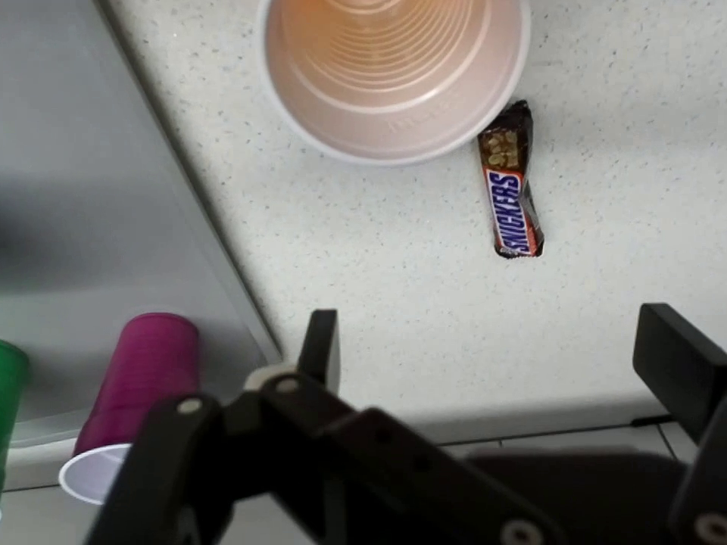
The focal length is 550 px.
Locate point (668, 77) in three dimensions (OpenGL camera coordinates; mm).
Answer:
(189, 121, -334)

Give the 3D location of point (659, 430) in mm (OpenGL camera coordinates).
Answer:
(365, -195, -671)

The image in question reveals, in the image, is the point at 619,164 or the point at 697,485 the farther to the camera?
the point at 619,164

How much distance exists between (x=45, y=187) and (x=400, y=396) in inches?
14.52

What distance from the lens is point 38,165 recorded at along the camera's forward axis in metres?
0.331

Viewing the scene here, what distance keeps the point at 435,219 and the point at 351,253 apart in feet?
0.223

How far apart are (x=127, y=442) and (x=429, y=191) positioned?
248mm

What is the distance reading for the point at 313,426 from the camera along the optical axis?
99mm

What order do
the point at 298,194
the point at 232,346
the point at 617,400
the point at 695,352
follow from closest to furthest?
the point at 695,352, the point at 298,194, the point at 232,346, the point at 617,400

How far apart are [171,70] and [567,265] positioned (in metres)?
0.327

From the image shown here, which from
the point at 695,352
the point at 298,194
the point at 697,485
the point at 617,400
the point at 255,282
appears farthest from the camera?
the point at 617,400

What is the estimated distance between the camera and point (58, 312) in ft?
1.379

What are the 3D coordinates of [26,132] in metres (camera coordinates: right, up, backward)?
(-0.188, 0.079, -0.316)

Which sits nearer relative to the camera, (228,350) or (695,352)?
(695,352)

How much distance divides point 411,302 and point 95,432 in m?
0.246

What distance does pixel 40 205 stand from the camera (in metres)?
0.351

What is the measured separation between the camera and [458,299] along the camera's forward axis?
46.6 cm

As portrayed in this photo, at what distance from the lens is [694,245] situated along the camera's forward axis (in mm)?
450

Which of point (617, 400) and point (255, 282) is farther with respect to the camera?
point (617, 400)

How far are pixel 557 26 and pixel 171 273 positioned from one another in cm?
30.1

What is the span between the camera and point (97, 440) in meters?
0.344

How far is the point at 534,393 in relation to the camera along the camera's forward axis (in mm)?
594

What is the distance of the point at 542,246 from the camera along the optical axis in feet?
1.313
